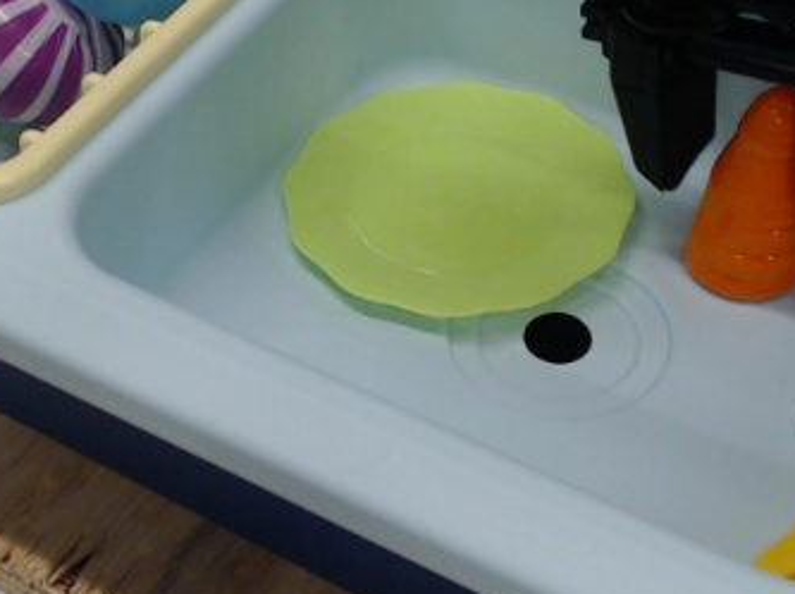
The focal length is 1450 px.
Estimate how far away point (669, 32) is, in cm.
35.4
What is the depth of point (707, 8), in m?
0.359
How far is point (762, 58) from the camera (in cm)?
34.7
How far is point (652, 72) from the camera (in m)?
0.357
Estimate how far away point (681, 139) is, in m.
0.381
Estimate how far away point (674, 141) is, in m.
0.377
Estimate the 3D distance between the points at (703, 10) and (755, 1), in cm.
3.2
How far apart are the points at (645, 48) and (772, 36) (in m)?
0.030
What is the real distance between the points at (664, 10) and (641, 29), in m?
0.009
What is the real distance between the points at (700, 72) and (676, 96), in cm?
1.4
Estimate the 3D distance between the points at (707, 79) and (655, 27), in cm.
3.5
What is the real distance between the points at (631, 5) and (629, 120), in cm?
3.1
